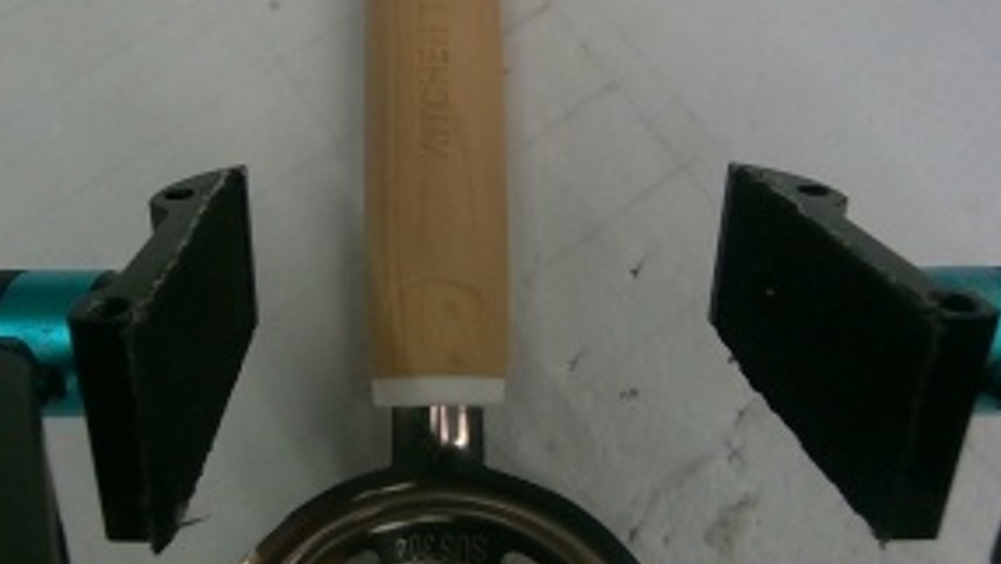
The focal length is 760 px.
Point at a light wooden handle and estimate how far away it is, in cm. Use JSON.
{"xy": [435, 64], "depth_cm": 12.0}
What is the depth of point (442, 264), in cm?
11.1
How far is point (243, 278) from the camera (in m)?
0.095
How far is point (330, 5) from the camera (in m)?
0.144
